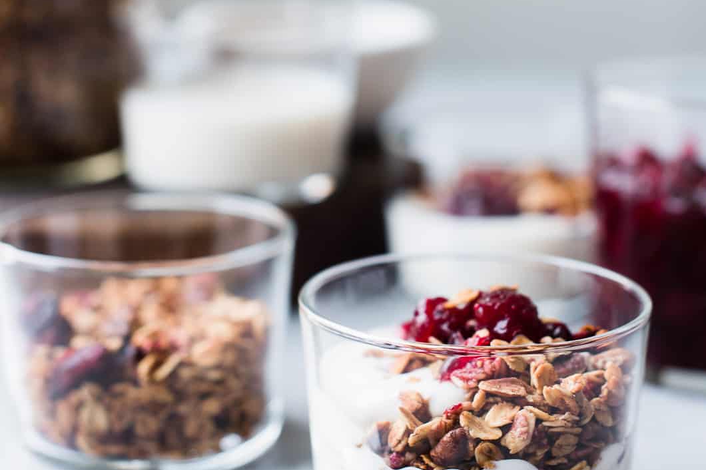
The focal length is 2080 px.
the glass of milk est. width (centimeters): 8.3
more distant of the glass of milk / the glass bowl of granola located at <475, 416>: glass of milk
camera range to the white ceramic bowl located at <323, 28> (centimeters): 75.6
